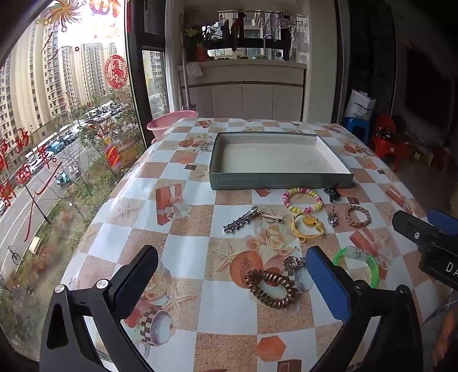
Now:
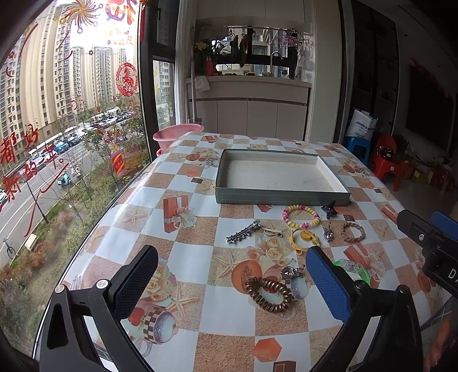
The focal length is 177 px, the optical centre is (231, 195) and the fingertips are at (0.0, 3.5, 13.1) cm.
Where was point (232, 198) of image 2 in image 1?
[228, 184]
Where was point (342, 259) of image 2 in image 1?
[348, 246]
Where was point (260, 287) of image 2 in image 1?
[261, 280]
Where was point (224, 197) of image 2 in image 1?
[219, 183]
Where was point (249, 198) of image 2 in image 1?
[246, 183]
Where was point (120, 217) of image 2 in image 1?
[112, 212]
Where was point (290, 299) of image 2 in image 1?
[294, 293]
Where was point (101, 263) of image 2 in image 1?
[95, 262]
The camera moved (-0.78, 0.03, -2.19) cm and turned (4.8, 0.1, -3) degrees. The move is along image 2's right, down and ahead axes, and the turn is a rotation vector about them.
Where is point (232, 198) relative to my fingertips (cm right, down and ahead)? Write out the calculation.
In image 1: (228, 184)
Lens distortion: small
Corrected for the turn = (228, 184) rotated by (-4.8, -0.1, 3) degrees = (228, 199)
Disparity in x = 228 - 232 = -4 px, too small to triangulate
Depth ≈ 33.9 cm
Right of the camera = (x - centre x) · depth / focal length = (232 - 231) · 33.9 / 177 = 0.2 cm
Down from the camera = (y - centre y) · depth / focal length = (198 - 195) · 33.9 / 177 = 0.6 cm
Offset = (right, down, depth) - fingertips = (0.2, 0.6, 33.9) - (0.0, 3.5, 13.1) = (0.2, -2.9, 20.8) cm
Between the fingers? no
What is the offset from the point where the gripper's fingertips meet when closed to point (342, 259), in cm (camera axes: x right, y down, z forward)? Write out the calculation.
In image 1: (348, 246)
Lens distortion: too large to triangulate
Depth ≈ 21.4 cm
Right of the camera ≈ 16.7 cm
Down from the camera ≈ 9.6 cm
Offset = (right, down, depth) - fingertips = (16.7, 9.6, 21.4) - (0.0, 3.5, 13.1) = (16.7, 6.1, 8.3) cm
Between the fingers? no
